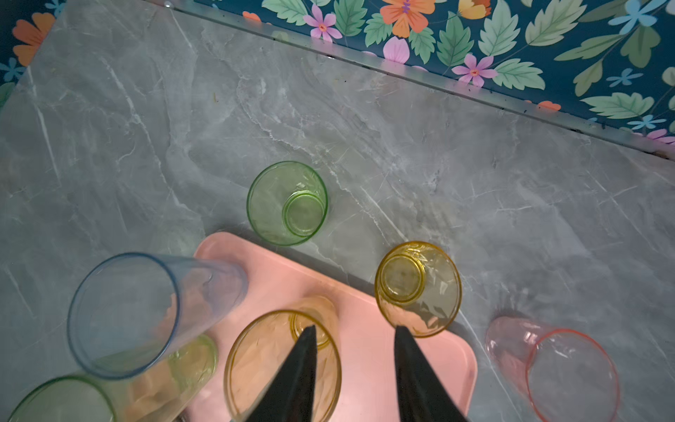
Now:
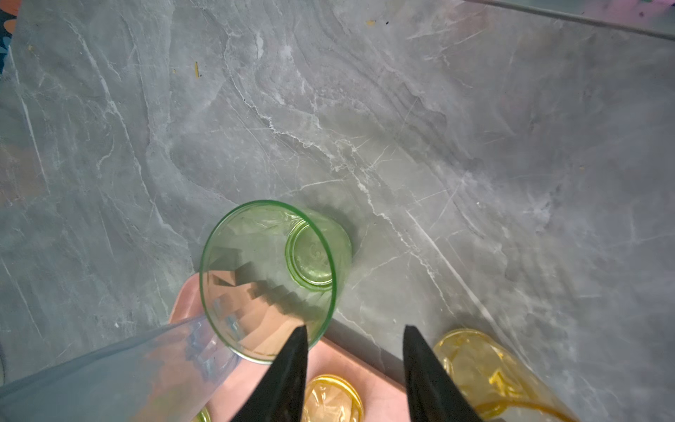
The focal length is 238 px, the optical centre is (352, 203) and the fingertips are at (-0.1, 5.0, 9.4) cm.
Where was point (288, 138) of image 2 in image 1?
[283, 143]
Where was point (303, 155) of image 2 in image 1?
[294, 154]
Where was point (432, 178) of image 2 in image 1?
[374, 167]
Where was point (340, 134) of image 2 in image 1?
[318, 142]
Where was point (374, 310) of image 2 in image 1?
[342, 249]
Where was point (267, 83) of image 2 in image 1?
[268, 109]
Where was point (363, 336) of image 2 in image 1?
[335, 267]
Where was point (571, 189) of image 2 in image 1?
[444, 171]
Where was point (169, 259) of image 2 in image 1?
[183, 230]
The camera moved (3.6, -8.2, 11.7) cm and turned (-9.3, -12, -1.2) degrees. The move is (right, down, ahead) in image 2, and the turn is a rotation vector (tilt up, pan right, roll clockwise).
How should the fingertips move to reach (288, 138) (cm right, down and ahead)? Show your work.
Match in image 1: (283, 143)
Lens distortion: small
Corrected for the turn = (283, 143) rotated by (9.3, 12, 1.2) degrees = (334, 102)
Disparity in x = 334 - 288 = 46 px
Pixels from centre = 334 - 352 = -18 px
Depth = (focal length * move right - pixels from centre * move ahead) / disparity = (238 * 3.6 - (-18) * 11.7) / 46 = (856.8 - (-210.6)) / 46 = 1067.4 / 46 = 23.2 cm
Right of the camera ≈ -6.3 cm
Down from the camera ≈ -6.0 cm
Offset = (right, down, depth) - fingertips = (-6.3, -6.0, 23.2) - (-0.1, 5.0, 9.4) = (-6.2, -11.0, 13.8) cm
Would the fingertips close on that exact spot? no
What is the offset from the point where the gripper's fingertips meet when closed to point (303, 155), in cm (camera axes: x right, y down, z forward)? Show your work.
Match in image 1: (294, 154)
Lens distortion: small
Corrected for the turn = (294, 154) rotated by (9.3, 12, 1.2) degrees = (345, 113)
Disparity in x = 345 - 303 = 42 px
Pixels from centre = 345 - 352 = -7 px
Depth = (focal length * move right - pixels from centre * move ahead) / disparity = (238 * 3.6 - (-7) * 11.7) / 42 = (856.8 - (-81.9)) / 42 = 938.7 / 42 = 22.4 cm
Right of the camera ≈ -4.6 cm
Down from the camera ≈ -4.2 cm
Offset = (right, down, depth) - fingertips = (-4.6, -4.2, 22.4) - (-0.1, 5.0, 9.4) = (-4.5, -9.2, 13.0) cm
Would the fingertips close on that exact spot? no
